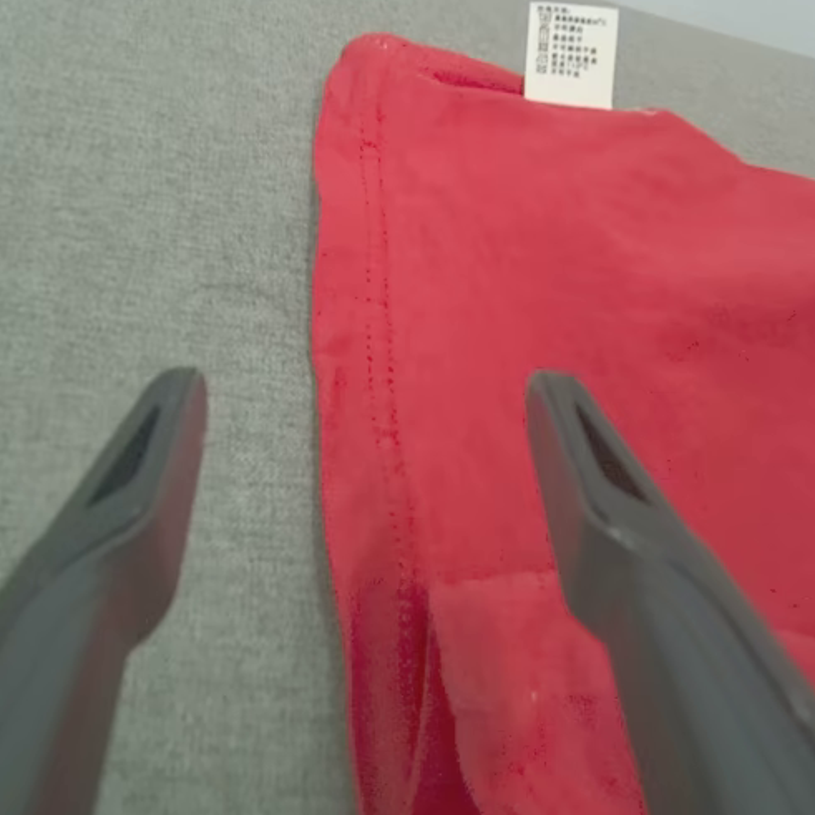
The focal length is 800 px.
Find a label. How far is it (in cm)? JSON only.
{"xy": [568, 27], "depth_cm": 22.4}
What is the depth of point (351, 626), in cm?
12.9
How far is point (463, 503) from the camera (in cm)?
14.7
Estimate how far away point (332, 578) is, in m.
0.135
